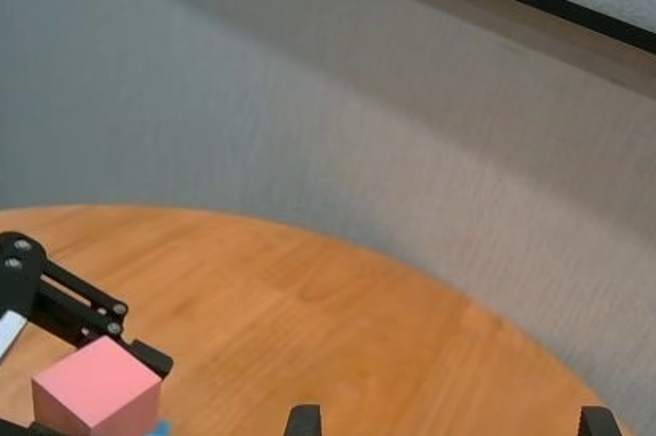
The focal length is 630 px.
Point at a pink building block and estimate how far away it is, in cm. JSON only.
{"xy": [99, 393], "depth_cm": 21.6}
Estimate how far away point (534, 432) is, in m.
0.423
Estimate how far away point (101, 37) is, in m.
0.755
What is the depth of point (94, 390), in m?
0.217
